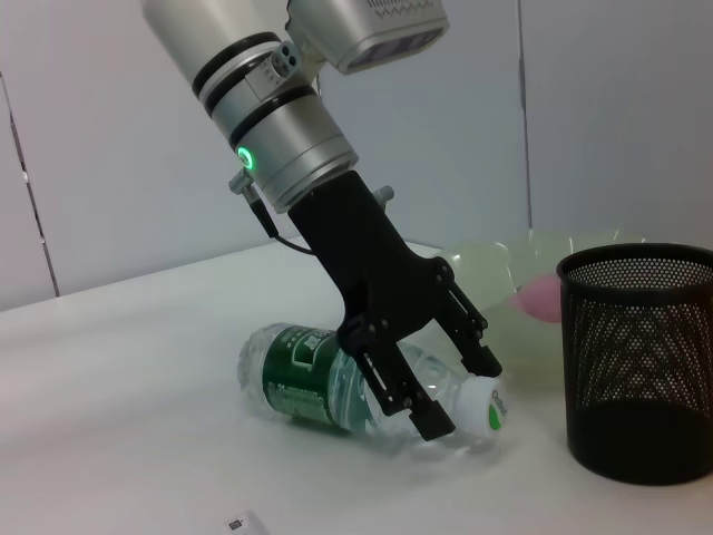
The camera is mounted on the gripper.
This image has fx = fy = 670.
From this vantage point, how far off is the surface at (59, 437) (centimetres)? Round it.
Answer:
approximately 47cm
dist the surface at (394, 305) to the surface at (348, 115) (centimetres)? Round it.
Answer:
approximately 63cm
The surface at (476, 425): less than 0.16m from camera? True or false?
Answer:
false
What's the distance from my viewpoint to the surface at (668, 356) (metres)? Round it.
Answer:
approximately 0.32m
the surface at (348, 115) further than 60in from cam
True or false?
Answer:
false
